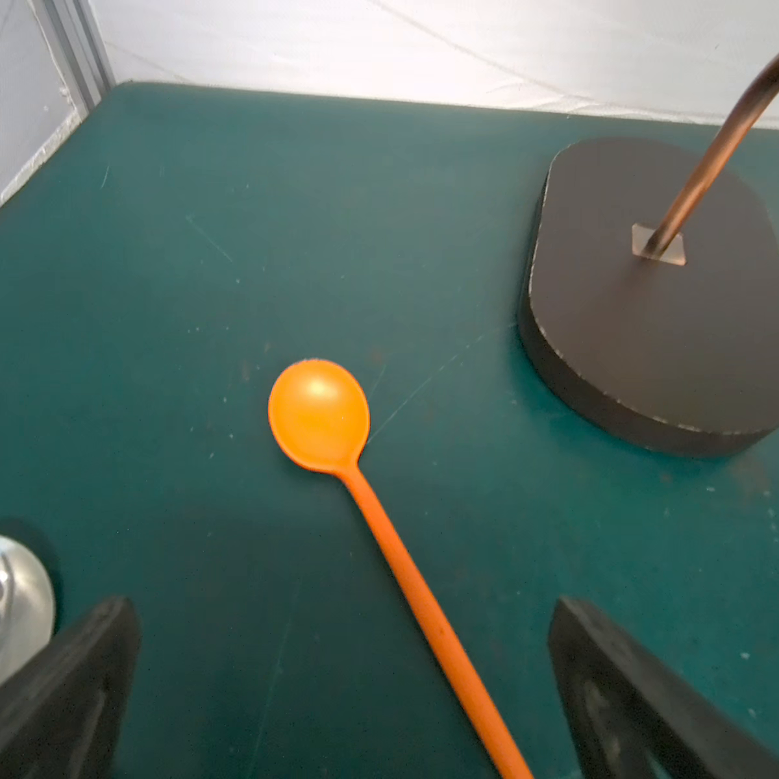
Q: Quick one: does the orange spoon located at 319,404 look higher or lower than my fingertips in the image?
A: Higher.
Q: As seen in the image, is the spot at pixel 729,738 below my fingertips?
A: Yes.
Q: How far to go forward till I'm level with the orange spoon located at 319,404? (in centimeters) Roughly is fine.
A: Roughly 9 cm.
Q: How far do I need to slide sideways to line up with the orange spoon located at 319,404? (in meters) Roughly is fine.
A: 0.01 m left.
